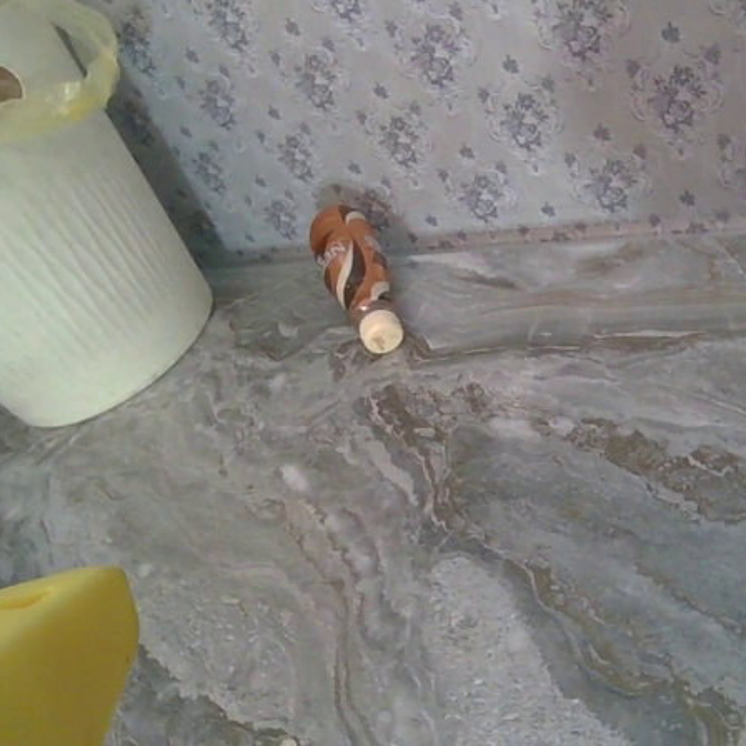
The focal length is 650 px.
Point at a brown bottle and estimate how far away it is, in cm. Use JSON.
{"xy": [342, 242], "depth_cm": 55.3}
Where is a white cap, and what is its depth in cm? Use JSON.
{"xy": [380, 328], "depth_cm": 49.8}
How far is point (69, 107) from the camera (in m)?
0.464
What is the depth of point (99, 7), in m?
0.576
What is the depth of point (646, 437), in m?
0.380
